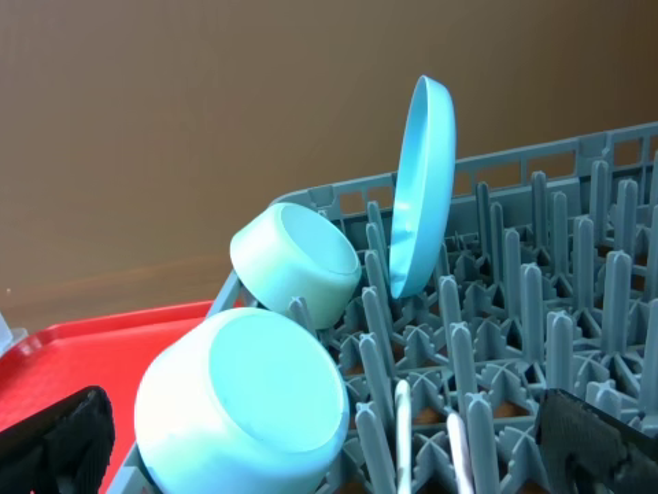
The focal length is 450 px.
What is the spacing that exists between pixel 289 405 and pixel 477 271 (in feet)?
0.890

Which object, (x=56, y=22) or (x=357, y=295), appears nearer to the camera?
(x=357, y=295)

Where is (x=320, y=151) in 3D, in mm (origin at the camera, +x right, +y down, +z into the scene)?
(-12, -126, 587)

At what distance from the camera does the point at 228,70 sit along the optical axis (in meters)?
0.549

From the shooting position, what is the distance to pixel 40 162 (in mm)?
621

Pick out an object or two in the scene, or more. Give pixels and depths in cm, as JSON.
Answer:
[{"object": "plate", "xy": [422, 185], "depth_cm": 29.2}, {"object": "light blue bowl", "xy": [247, 397], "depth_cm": 21.1}]

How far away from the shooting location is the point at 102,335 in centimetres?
51.6

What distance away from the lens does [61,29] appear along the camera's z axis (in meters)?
0.541

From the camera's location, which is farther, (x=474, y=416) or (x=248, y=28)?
(x=248, y=28)

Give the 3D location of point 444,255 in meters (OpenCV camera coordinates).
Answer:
(0.112, 0.009, 0.432)

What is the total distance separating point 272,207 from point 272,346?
0.490 feet

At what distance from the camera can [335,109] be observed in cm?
56.2

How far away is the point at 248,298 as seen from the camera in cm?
35.0

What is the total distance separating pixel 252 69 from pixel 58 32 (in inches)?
9.71

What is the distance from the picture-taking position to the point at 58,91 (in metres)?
0.575

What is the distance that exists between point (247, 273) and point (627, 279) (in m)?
0.259

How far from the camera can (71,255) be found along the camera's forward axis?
68.5cm

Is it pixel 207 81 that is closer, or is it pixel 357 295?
pixel 357 295
